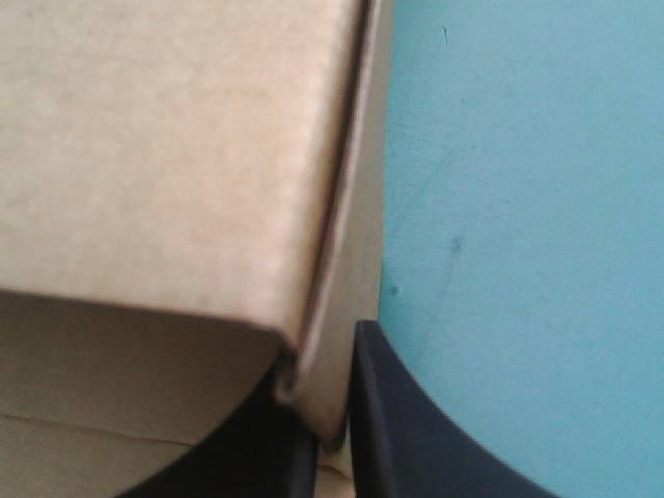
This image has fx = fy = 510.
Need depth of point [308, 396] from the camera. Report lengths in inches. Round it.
Depth: 3in.
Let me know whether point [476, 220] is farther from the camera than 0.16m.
Yes.
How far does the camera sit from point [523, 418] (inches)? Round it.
Point [523, 418] sits about 8in away.
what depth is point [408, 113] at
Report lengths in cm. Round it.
I'd say 28cm.
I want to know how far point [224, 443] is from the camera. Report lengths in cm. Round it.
It's 7cm away.
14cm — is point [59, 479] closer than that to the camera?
No.
